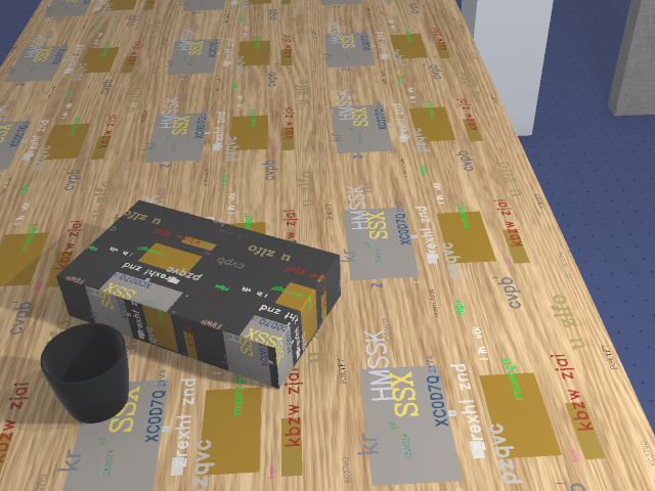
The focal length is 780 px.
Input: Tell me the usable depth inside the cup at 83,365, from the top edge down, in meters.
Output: 0.040 m
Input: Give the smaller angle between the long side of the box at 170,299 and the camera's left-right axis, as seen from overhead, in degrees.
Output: 25°
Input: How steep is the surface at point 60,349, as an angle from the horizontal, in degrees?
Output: 85°
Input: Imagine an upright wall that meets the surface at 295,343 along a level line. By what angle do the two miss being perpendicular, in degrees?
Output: 90°
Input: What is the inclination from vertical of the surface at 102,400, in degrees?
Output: 8°
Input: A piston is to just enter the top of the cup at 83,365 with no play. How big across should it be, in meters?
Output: 0.048 m
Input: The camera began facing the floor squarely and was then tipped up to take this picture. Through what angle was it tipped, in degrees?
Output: 51°
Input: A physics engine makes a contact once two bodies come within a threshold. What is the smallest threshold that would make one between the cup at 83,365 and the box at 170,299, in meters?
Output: 0.029 m
